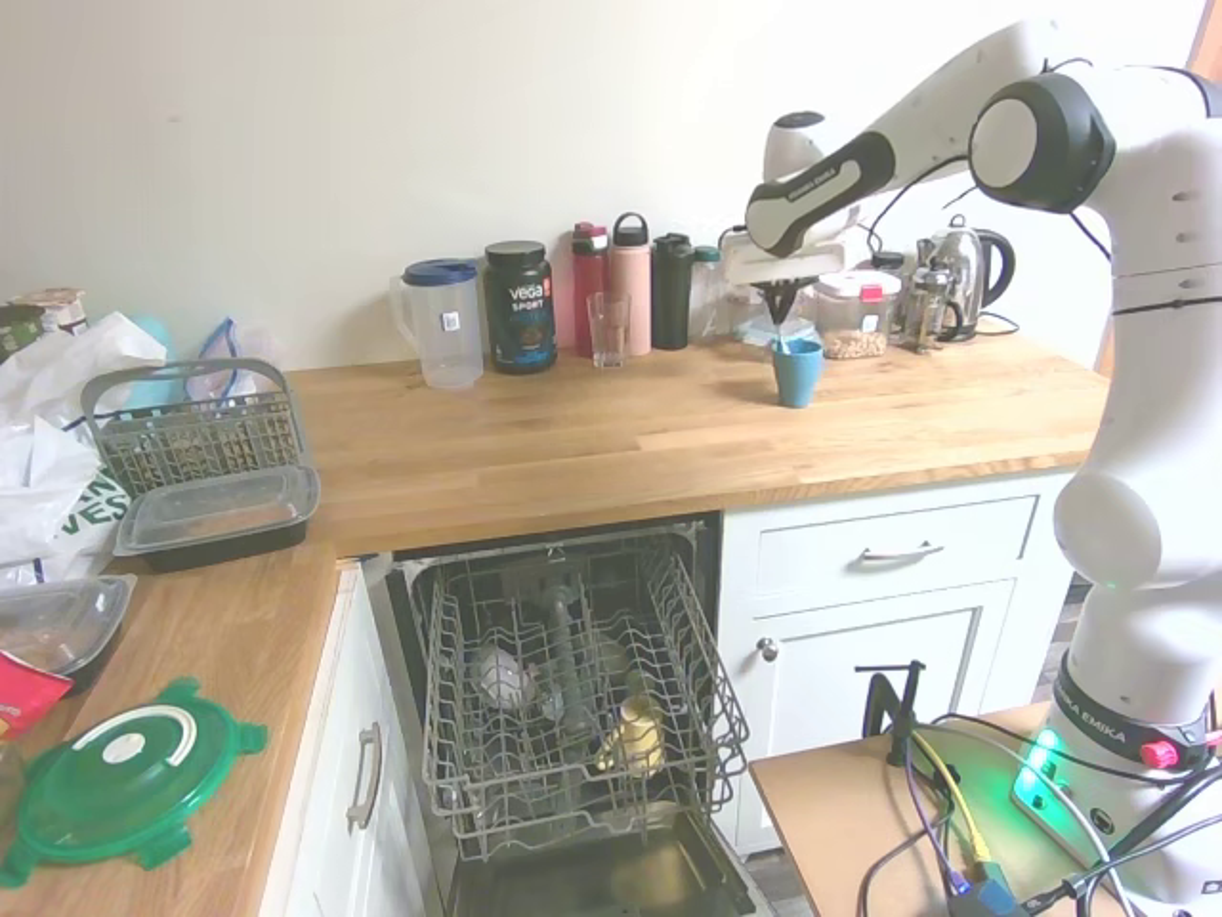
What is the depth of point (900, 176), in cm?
81.7
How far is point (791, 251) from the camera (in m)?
0.981
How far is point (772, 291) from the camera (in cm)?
121.7
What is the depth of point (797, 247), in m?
0.980
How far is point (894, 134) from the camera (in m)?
0.799
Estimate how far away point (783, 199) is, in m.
0.937
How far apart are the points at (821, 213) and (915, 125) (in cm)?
14.4
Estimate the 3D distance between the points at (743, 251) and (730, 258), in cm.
2.3
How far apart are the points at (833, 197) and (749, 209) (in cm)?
14.0
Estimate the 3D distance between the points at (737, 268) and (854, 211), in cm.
22.1
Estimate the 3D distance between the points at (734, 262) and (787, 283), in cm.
10.6
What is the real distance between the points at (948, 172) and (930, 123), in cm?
6.3
